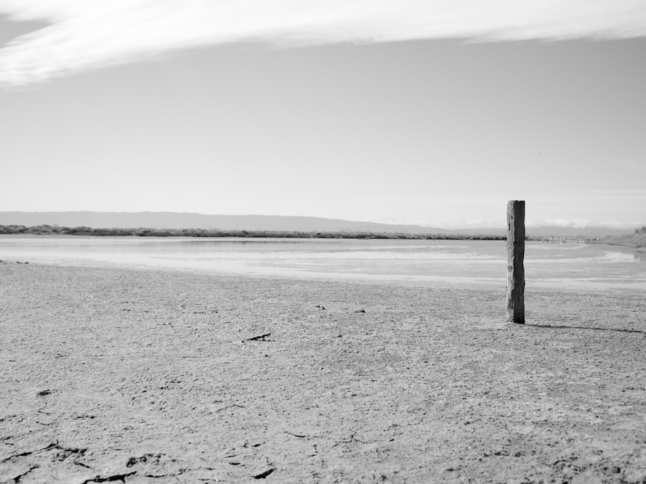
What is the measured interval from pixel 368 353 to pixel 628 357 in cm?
317

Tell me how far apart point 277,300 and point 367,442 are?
796 cm

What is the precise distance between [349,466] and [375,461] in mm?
197

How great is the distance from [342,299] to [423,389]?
21.7 feet

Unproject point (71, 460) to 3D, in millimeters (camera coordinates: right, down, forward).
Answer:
(-1724, 1500, 4071)

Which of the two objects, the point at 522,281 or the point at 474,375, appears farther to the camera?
the point at 522,281

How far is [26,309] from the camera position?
34.6 ft

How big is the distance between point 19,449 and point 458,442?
3174mm

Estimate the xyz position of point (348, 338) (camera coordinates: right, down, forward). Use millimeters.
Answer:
(360, 1370, 8406)

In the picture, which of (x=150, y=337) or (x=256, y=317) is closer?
(x=150, y=337)

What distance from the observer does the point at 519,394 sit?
5.67m

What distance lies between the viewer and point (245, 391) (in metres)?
5.74

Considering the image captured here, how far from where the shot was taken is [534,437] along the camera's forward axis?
14.8 feet

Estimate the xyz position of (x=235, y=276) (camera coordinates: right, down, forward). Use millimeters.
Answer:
(-2656, 1034, 17923)

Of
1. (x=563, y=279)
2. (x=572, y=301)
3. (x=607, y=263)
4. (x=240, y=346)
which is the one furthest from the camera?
(x=607, y=263)

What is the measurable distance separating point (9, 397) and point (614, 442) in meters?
5.12

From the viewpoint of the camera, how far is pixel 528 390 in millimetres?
5792

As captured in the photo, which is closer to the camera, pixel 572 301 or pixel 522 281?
pixel 522 281

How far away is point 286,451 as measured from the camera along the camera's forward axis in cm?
426

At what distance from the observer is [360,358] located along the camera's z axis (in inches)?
283

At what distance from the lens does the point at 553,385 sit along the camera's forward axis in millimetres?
5979

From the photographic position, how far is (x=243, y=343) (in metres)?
7.96

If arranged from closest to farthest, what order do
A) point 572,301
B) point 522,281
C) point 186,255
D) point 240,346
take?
point 240,346, point 522,281, point 572,301, point 186,255
